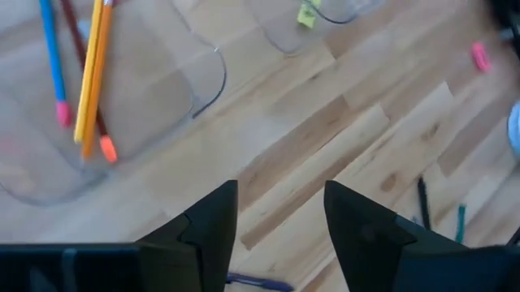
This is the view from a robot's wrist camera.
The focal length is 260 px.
**Question:** Tell me: right or left, which way does the yellow pencil @ (82,101) have to move to be centred across the width of the photo?
**Answer:** right

**Question:** Compared with the blue pen @ (63,116), is the gripper farther left?
**Answer:** No.

